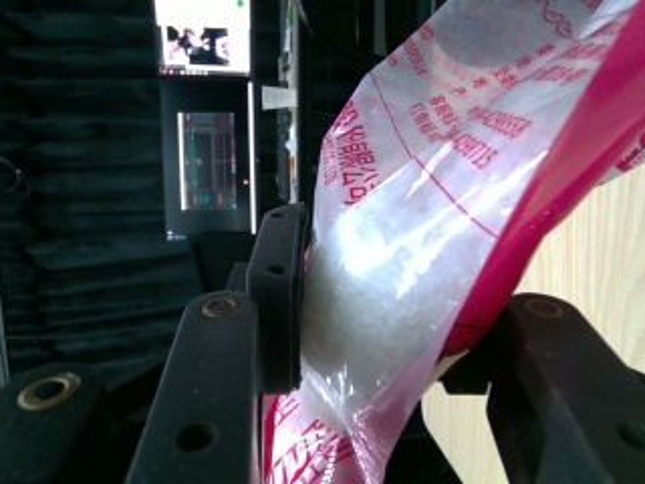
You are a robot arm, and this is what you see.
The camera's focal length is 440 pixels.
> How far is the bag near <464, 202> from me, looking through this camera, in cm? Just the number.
7.1
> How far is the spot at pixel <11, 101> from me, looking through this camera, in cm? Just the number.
203.4
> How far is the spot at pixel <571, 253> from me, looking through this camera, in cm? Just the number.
31.5
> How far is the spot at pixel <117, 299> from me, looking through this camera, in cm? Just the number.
222.3
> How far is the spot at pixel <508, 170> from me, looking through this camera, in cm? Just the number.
6.7
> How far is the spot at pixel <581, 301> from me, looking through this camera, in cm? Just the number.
30.7
